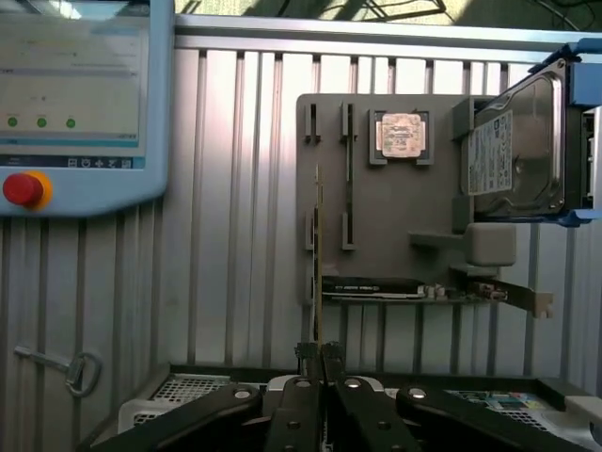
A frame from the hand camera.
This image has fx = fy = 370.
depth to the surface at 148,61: 14 in
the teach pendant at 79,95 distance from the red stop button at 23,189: 4 in
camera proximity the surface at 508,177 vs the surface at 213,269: the surface at 508,177
